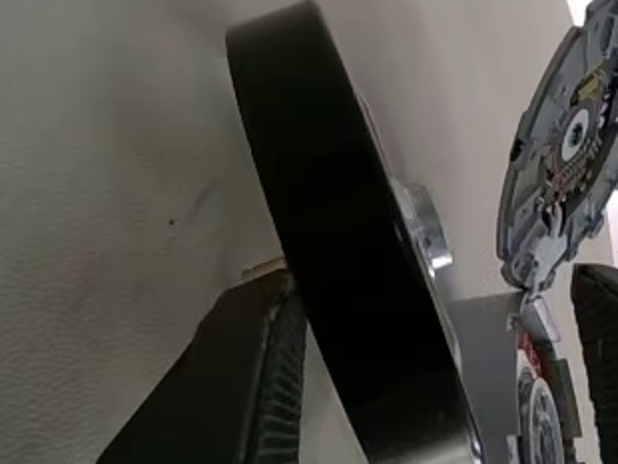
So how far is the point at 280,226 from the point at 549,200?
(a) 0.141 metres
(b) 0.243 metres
a
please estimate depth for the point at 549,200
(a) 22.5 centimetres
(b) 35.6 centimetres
a
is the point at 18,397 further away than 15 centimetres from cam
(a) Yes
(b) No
b
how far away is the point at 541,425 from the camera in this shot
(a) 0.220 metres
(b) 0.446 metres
a
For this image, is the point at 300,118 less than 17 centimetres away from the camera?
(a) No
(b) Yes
b
